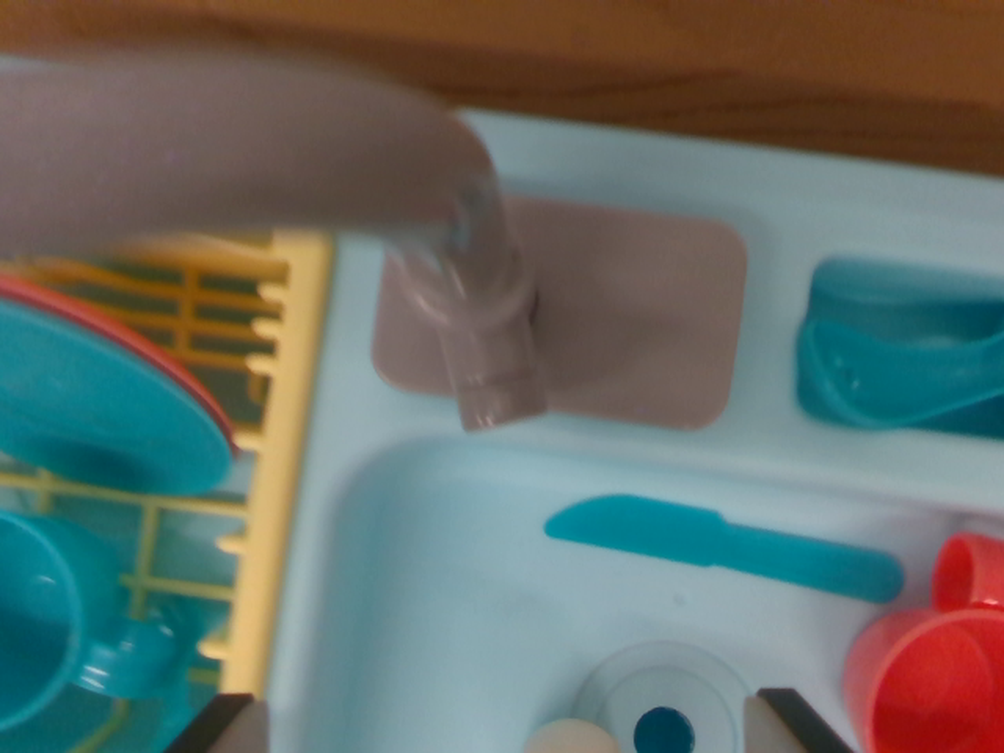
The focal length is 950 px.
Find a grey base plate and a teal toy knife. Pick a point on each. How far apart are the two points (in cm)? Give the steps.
Grey base plate: pixel (628, 314), depth ≈ 21.9 cm
Teal toy knife: pixel (720, 551), depth ≈ 29.2 cm
Offset across the image ≈ 7.6 cm
Depth offset = 29.2 − 21.9 = 7.3 cm
Straight-line distance = √(offset across the image² + depth offset²) = √(7.6² + 7.3²) = 10.5 cm
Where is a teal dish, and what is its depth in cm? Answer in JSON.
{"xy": [902, 355], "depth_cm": 24.7}
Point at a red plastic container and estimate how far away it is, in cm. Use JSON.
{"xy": [924, 669], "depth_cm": 28.7}
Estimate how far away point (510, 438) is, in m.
0.235
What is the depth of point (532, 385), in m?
0.188
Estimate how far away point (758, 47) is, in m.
0.340
